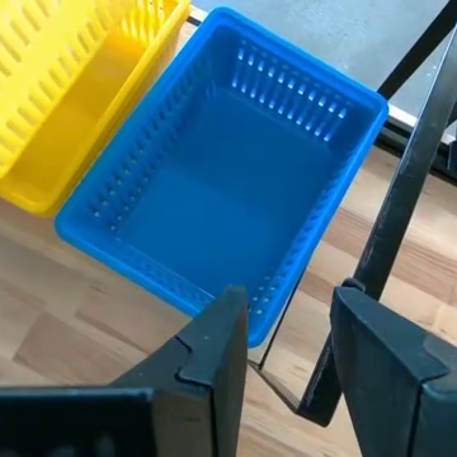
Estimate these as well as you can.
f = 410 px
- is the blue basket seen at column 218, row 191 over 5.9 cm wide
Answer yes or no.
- yes
